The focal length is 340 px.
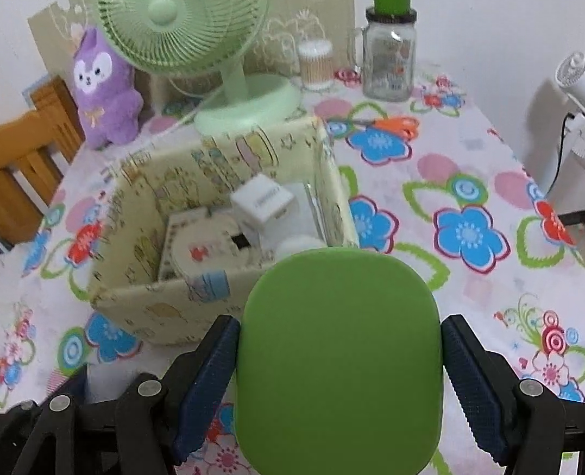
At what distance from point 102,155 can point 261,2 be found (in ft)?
1.27

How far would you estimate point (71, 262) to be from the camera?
14.54 inches

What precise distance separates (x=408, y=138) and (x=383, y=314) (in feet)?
1.16

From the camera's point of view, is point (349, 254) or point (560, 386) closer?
point (349, 254)

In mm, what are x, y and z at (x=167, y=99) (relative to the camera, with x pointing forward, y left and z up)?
(573, 248, 261)

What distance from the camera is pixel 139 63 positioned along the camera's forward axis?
352 mm

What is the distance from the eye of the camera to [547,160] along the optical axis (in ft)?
2.47

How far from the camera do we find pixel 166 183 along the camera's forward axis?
0.32 meters

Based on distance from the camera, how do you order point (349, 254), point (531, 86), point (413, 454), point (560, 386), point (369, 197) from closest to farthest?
point (413, 454) → point (349, 254) → point (560, 386) → point (369, 197) → point (531, 86)

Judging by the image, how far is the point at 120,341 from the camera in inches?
11.53

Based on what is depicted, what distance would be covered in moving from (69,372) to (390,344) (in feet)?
1.12

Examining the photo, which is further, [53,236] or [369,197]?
[53,236]

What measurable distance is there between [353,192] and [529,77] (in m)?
0.59

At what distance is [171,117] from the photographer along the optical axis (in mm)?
536

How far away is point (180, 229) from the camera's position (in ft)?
1.07

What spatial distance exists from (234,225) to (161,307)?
0.432 ft

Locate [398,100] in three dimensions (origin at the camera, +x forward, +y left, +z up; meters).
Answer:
(0.458, -0.156, 0.209)

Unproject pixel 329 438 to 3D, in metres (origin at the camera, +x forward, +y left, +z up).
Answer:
(0.097, -0.010, -0.067)

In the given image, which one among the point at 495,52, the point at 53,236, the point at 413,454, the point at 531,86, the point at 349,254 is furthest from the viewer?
the point at 531,86

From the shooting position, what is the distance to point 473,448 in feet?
0.61

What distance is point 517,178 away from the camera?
335 mm

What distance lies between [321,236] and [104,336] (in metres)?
0.25

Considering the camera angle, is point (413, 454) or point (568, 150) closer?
point (413, 454)
